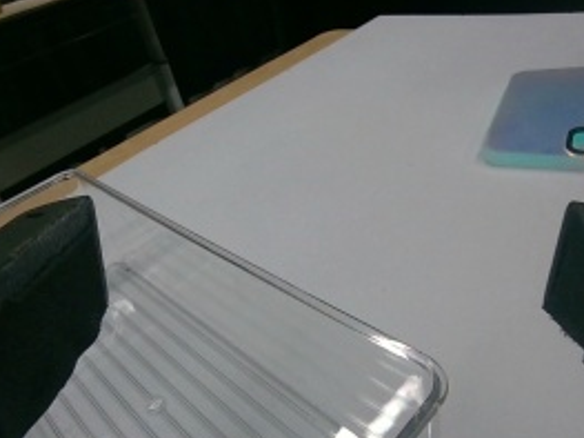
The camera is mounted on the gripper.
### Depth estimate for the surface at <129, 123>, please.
It's 1.99 metres away.

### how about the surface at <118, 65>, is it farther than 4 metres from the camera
no

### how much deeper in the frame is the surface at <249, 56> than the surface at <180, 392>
About 2.41 metres further away.

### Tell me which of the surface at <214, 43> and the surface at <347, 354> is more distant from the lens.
The surface at <214, 43> is the farther one.

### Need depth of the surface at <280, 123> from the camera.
Looks like 0.47 metres.

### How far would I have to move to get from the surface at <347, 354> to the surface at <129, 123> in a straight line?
Roughly 1.94 metres in a straight line.

